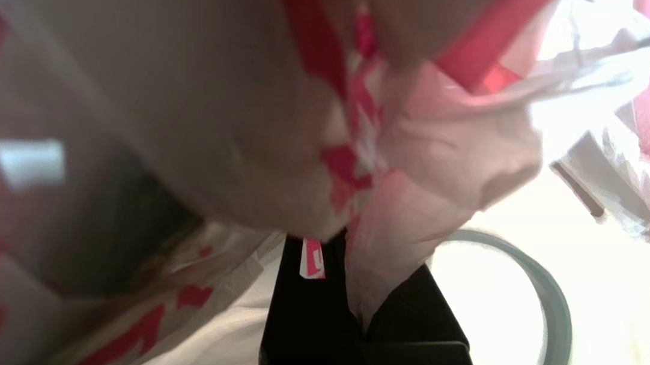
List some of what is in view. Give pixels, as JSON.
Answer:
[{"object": "red-printed bag", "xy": [218, 106]}]

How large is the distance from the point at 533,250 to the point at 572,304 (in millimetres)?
78

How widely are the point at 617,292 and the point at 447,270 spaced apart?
0.631ft

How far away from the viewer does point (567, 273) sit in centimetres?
39.0

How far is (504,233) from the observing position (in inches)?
14.44

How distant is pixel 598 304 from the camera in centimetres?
40.4

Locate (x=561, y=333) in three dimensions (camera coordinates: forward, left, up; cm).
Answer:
(40.0, -23.7, -15.2)

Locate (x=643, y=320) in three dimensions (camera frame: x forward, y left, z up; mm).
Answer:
(418, -330, -144)

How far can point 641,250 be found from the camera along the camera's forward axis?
15.77 inches

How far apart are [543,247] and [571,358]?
13.2 centimetres

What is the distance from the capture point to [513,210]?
0.36 m

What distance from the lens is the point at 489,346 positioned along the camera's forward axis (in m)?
0.39

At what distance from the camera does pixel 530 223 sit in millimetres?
370

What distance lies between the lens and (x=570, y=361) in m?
0.41
